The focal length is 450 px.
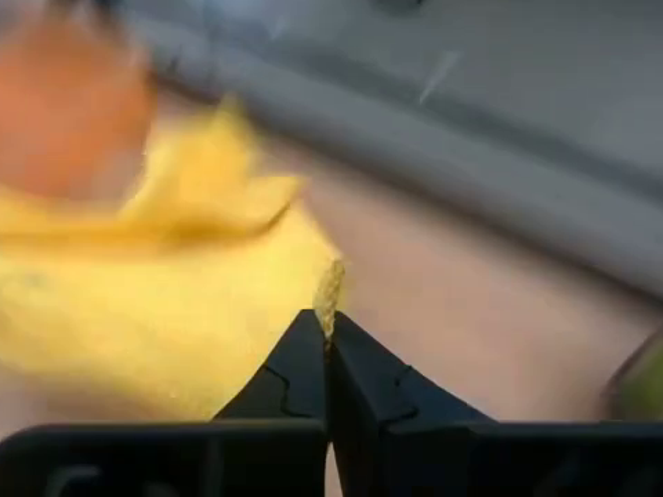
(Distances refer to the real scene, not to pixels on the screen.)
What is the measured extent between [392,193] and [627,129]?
8.53 inches

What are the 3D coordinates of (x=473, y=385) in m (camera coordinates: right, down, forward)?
(0.086, 0.084, 0.283)

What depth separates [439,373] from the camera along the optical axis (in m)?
0.29

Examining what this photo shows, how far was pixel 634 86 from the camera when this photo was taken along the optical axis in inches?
16.96

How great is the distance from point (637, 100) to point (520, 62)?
105mm

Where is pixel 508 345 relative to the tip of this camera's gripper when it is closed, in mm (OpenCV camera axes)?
(112, 43, 186)

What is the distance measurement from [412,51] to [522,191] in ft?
0.67

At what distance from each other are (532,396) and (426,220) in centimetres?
13.8

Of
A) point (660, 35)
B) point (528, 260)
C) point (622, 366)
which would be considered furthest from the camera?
point (660, 35)

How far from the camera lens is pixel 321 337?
8.8 centimetres

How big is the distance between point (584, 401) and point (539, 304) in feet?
0.21

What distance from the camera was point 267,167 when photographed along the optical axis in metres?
0.38

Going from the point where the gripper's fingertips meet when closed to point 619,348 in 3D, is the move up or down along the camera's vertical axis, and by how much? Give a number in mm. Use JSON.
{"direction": "down", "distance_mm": 43}

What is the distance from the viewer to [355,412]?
75 millimetres

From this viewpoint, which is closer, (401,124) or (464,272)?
(464,272)

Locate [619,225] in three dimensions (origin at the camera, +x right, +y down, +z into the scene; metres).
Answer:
(0.202, -0.016, 0.336)

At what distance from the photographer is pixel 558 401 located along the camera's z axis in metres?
0.28

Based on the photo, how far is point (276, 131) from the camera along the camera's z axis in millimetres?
396

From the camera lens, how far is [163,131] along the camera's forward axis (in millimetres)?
401

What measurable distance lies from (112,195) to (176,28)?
235 mm

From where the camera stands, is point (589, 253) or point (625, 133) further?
point (625, 133)

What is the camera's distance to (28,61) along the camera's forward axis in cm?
45.9

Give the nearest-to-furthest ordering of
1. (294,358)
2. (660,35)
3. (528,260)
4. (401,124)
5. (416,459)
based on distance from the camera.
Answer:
(416,459), (294,358), (528,260), (401,124), (660,35)

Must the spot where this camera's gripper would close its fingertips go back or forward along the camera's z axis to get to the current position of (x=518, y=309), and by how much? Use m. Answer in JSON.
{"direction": "forward", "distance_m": 0.199}

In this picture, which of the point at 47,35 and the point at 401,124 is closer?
the point at 401,124

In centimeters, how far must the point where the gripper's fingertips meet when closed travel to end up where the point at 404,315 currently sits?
20.5

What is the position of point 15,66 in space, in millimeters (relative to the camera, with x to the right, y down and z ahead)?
(-344, -198, 455)
